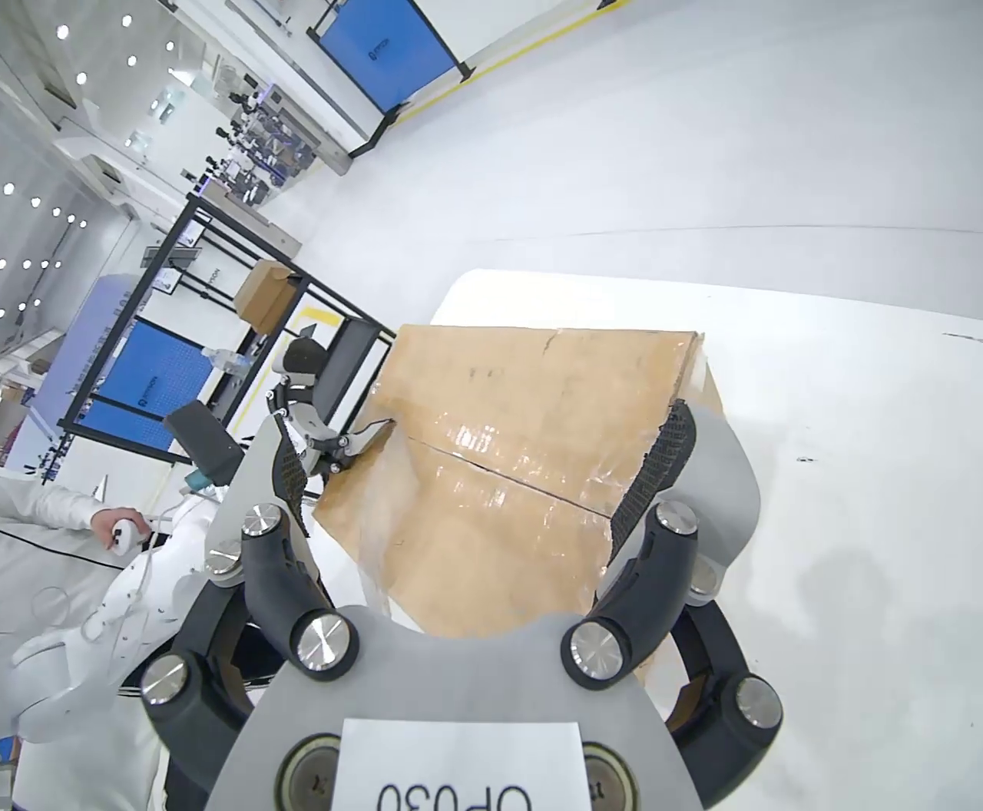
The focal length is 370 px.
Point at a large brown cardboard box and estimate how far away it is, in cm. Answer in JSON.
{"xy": [479, 516], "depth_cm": 26.8}
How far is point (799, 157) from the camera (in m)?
1.02
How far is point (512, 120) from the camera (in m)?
2.29
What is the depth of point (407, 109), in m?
3.90
